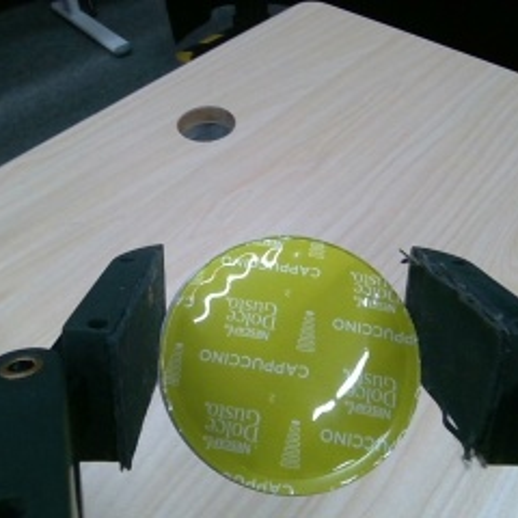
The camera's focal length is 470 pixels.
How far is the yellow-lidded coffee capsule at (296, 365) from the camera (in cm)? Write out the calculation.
True span ~ 4.8 cm
Edges: (160, 365), (417, 365)
Apparent span = 417 - 160 = 257 px
Depth = focal length * true span / apparent span = 470 * 4.8 / 257 = 8.8 cm
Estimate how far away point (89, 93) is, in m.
1.555
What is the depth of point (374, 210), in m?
0.334
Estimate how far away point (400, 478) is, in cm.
22.6
